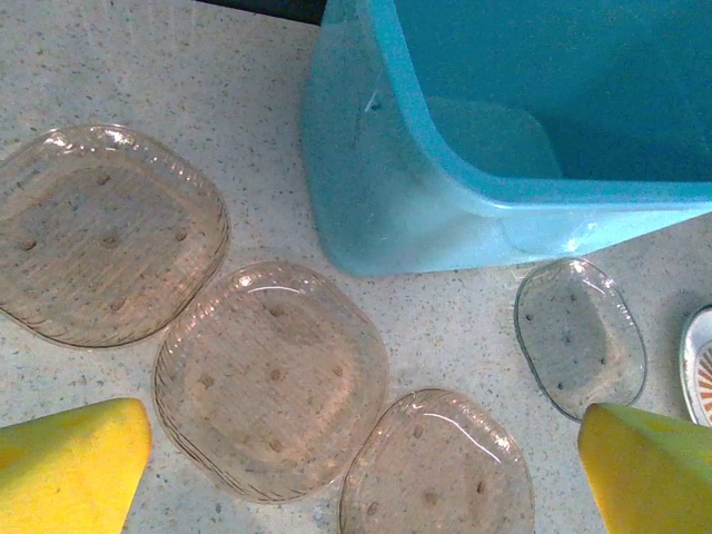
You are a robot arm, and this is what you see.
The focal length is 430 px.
Guess how far the plastic bin at (367, 200) is from the lens. Give it in centimeters.
Answer: 25.5
Depth of pixel (1, 353) from the viewer, in centimeters?
Answer: 25.0
what depth is pixel (345, 508) at
Give it in centimeters.
Answer: 28.9
Which one is closer to the lens, pixel (600, 302) or pixel (679, 490), in this image?
Answer: pixel (679, 490)
What distance is pixel (679, 429) from the camera at, in centimeters?
Answer: 7.5
Can you tell me whether pixel (619, 234) or pixel (387, 247) is closer to the camera?
Answer: pixel (387, 247)
What distance separates pixel (619, 234) from the plastic bin at (367, 200), in centimeters?
Answer: 21.0
